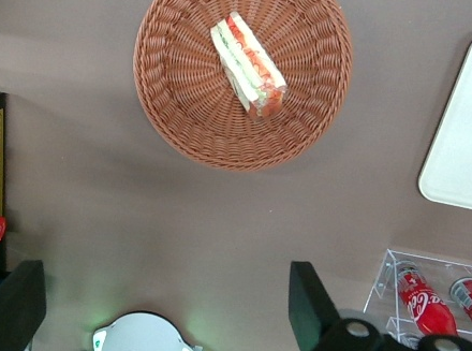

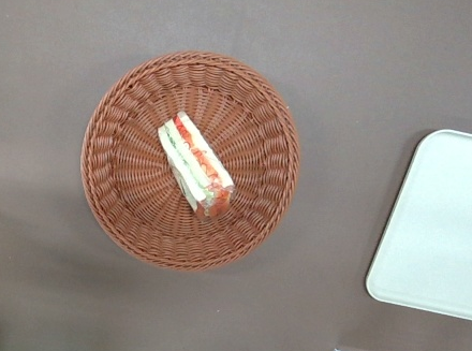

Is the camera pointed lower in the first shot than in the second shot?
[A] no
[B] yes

B

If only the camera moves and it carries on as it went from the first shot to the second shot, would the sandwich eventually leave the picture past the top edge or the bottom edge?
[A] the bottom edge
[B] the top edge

A

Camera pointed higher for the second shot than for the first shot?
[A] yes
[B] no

A

